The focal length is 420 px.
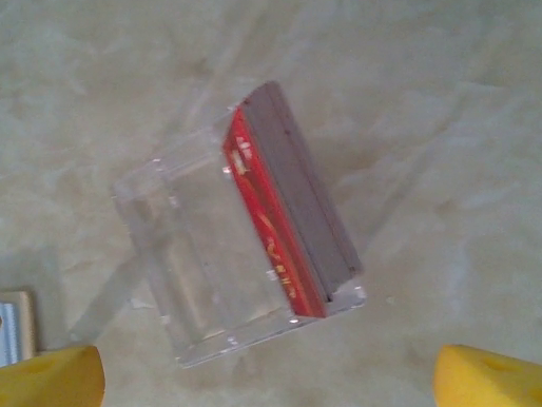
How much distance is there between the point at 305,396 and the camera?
237mm

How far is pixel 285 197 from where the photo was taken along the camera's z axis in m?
0.161

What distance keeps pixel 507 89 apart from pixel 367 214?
99mm

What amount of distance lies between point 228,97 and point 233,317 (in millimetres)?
133

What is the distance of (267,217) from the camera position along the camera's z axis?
0.179 m

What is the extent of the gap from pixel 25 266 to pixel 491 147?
30.0cm

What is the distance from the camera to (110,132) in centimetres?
26.9

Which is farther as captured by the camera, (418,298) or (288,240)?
(418,298)

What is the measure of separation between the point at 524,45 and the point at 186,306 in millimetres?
239

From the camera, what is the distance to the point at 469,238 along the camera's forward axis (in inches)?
8.71

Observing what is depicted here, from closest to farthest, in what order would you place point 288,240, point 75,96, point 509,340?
point 288,240
point 509,340
point 75,96

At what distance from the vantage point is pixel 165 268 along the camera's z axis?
0.843 feet

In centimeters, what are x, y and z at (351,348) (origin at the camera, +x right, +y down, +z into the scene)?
(4.5, 8.2, 23.2)

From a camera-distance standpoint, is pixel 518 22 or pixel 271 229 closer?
pixel 271 229

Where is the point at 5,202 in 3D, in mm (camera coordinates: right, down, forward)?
(-185, 0, 284)

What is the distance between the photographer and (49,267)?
0.903ft

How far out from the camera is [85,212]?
0.271 meters

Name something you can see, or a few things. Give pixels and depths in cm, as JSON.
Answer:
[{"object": "dark grey-brown block", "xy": [303, 196], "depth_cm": 16.1}]
